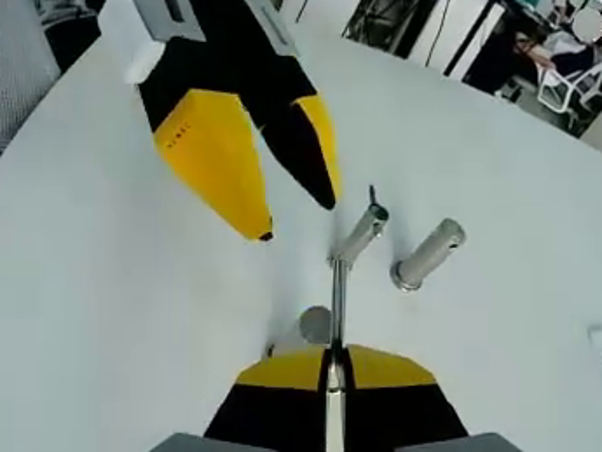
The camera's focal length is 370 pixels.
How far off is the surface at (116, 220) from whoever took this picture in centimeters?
22.7 cm.
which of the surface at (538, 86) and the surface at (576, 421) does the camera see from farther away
The surface at (538, 86).
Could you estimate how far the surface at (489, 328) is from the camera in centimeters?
26.9 cm.
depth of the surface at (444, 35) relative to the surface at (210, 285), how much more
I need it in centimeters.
152.8 cm.
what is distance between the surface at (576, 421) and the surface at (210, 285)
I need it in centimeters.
33.7 cm.
